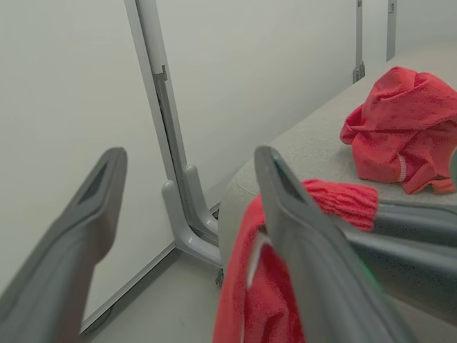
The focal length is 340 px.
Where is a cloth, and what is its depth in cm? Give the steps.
Pixel: (404, 131)
Opposite edges: (389, 182), (440, 80)
Size in the image = √((440 − 389)² + (182 − 80)²) = 114 px
True size ≈ 13.9 cm
Depth = focal length × true size / size in the image = 340 × 13.9 / 114 = 41.5 cm
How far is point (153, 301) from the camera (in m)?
0.788
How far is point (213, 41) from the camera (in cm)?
85.2
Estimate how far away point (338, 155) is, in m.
0.540
